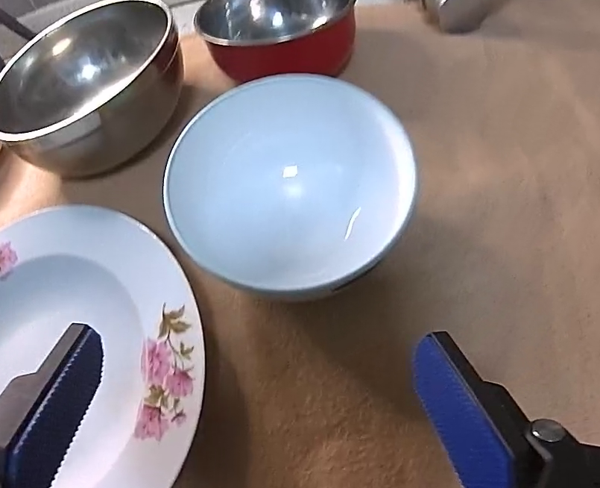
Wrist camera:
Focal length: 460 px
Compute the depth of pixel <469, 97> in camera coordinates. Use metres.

Around 0.276m.

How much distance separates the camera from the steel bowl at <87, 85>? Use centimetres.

Roughly 29.7cm.

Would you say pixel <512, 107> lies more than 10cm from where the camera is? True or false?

true

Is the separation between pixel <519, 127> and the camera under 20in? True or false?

true

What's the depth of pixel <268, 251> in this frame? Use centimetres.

22.6cm.

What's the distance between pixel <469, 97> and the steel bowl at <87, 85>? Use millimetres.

~268mm

